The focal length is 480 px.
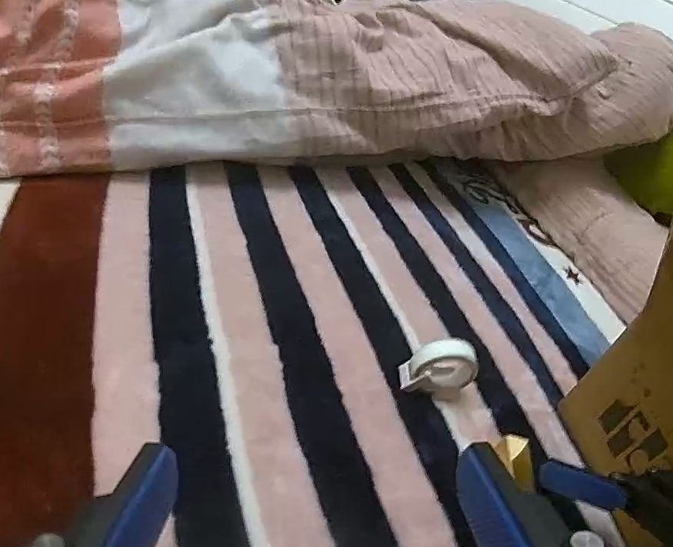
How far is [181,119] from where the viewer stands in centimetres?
35.7

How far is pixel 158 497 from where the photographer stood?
10.0cm

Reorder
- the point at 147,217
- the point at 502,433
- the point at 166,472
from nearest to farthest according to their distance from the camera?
the point at 166,472 < the point at 502,433 < the point at 147,217

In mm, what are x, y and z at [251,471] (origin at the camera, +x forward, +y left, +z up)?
(202, 39, -91)

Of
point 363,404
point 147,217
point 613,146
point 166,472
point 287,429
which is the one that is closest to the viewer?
point 166,472

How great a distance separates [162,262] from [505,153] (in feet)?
1.563

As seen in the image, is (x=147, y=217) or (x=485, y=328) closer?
(x=147, y=217)

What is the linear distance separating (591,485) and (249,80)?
39.0 centimetres

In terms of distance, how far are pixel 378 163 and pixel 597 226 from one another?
0.965 feet

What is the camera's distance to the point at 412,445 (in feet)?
0.821

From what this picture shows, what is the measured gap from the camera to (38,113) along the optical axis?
294 mm

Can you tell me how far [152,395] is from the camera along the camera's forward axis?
0.694ft

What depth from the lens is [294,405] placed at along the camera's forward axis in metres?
0.242

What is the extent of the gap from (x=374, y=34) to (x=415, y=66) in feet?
0.181

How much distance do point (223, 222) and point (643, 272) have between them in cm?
47.6

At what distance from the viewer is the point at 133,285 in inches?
10.43

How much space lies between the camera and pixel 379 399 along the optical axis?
0.269 metres

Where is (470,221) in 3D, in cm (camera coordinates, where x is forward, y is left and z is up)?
(53.0, -15.4, 6.1)

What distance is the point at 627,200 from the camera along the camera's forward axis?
650mm

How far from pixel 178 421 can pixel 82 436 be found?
47 millimetres

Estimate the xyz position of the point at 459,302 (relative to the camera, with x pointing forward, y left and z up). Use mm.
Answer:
(384, -102, -23)

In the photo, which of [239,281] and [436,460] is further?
[239,281]

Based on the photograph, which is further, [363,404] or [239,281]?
[239,281]
